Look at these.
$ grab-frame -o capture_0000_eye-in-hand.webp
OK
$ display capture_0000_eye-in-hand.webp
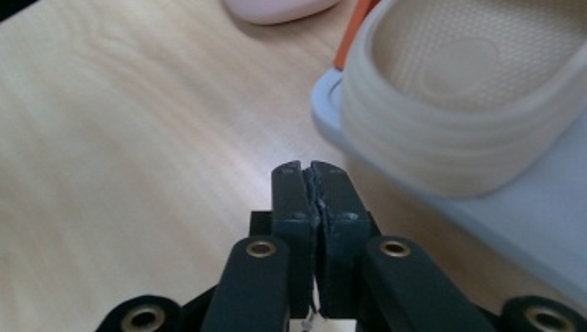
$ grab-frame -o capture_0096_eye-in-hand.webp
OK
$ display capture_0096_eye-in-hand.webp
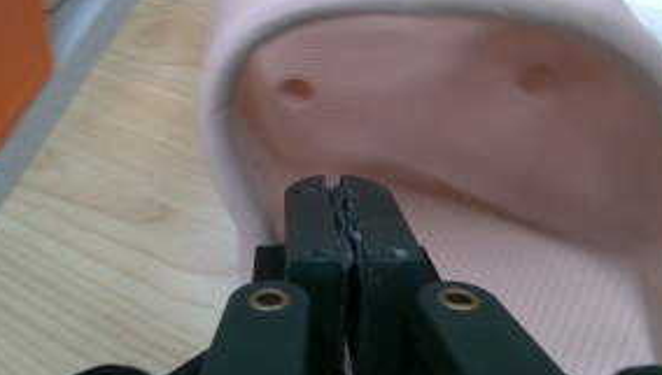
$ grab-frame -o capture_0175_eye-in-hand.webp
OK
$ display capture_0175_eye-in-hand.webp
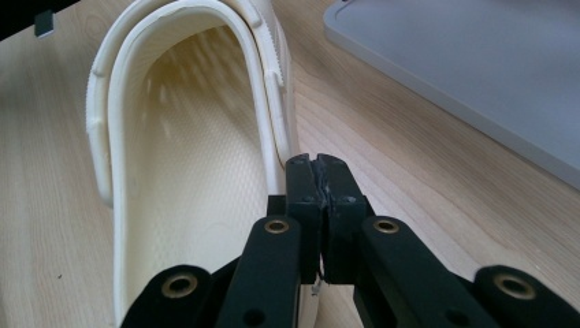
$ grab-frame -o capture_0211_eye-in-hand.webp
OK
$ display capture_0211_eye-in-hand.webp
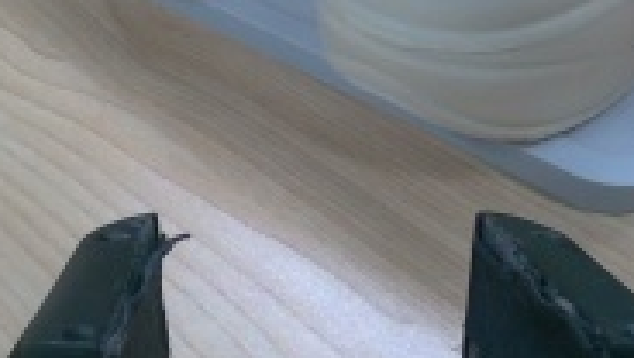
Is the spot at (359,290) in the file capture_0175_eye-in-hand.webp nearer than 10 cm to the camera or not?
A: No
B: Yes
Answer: B
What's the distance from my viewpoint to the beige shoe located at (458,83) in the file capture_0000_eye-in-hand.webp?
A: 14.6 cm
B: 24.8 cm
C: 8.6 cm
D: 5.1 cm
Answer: A
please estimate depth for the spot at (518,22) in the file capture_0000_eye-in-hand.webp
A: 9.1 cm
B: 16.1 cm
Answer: B
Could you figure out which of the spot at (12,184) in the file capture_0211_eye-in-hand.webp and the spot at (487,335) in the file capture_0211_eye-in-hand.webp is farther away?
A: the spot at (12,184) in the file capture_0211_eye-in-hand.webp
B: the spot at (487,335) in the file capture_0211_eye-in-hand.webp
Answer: A
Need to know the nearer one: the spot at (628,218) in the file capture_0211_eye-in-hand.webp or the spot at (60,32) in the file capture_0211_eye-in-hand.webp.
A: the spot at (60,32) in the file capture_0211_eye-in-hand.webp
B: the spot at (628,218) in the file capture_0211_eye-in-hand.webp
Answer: B
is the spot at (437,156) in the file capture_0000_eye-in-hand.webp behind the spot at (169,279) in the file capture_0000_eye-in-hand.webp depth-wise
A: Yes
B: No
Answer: B
